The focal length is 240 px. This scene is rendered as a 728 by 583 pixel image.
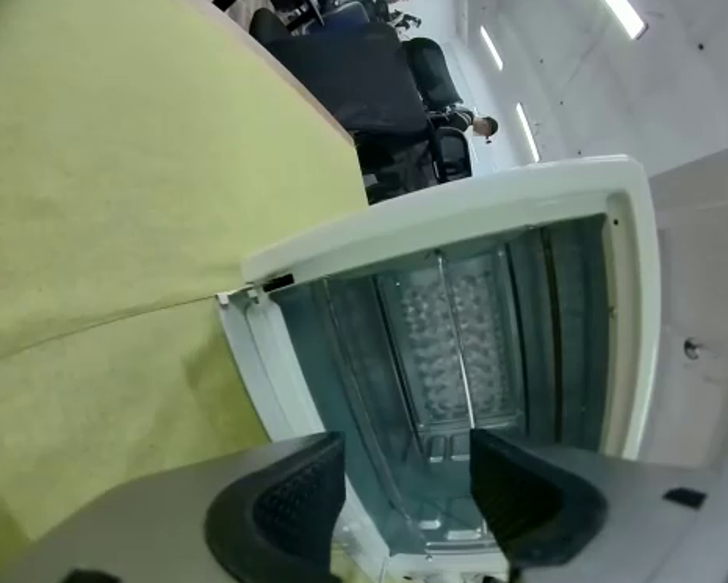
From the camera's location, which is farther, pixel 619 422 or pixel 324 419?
pixel 324 419

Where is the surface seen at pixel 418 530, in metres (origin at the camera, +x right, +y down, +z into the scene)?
(0.054, 0.294, 0.205)

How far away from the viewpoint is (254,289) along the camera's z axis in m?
0.157

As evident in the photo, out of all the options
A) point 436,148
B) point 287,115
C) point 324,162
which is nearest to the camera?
point 287,115

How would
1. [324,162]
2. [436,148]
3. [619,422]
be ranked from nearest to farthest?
[619,422]
[324,162]
[436,148]

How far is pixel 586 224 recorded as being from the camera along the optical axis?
10.4 centimetres

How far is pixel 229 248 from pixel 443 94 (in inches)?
39.78

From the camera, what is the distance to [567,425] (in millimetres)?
148

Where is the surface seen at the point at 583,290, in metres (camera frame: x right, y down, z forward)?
(0.150, -0.004, 0.123)

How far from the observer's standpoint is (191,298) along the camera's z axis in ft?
0.468

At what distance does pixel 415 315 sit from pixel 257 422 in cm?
28.4

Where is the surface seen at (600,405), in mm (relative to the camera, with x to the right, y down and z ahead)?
(164, 78, 105)

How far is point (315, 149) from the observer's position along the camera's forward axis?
352 mm

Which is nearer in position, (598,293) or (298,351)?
(598,293)

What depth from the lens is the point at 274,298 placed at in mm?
169

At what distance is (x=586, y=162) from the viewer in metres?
0.079

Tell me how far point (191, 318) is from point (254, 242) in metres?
0.091

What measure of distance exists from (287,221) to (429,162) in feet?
3.647

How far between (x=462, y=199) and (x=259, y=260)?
12.5 centimetres

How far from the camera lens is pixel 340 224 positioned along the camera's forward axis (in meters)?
0.127

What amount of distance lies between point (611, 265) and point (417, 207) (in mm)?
113

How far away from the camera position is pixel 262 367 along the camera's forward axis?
148 mm

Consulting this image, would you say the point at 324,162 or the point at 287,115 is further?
the point at 324,162
